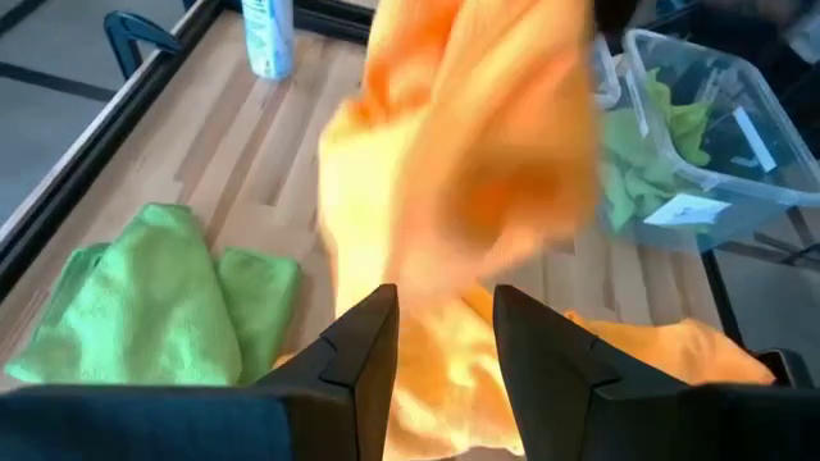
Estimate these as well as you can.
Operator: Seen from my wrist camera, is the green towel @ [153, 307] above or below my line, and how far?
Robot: The green towel @ [153, 307] is 12.1 cm down.
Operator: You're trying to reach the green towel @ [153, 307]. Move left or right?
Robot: It's left for the green towel @ [153, 307].
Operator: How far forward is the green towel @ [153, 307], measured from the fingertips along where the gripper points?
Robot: Around 20.6 cm forward.
